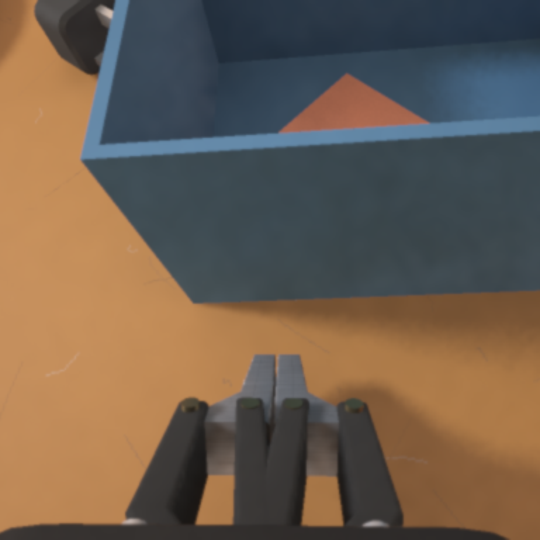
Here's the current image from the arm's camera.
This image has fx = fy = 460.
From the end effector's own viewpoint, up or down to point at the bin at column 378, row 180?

up

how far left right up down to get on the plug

left 98 mm; up 122 mm

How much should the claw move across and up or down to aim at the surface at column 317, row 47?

right 16 mm; up 116 mm

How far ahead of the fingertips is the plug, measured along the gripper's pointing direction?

105 mm

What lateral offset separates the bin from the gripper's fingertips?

right 25 mm

